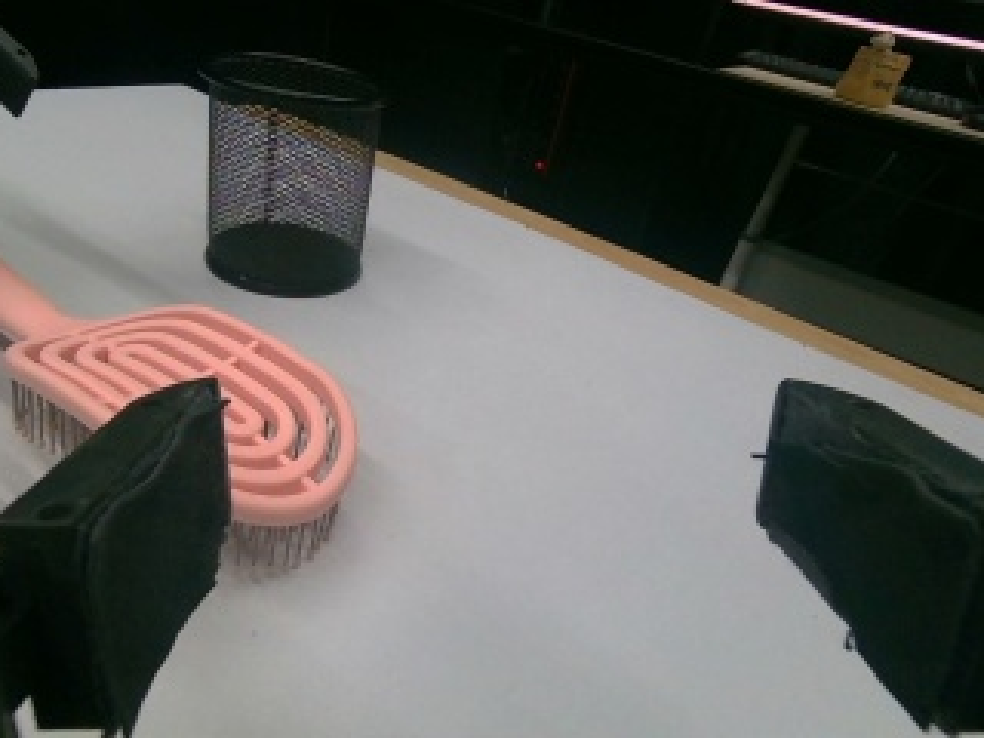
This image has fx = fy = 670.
<question>Would cropping away the left half of the photo leave the cup in it?</question>
<answer>no</answer>
<question>If the robot shifts sideways to the camera's right, does it go toward or away from the cup?</question>
<answer>away from</answer>
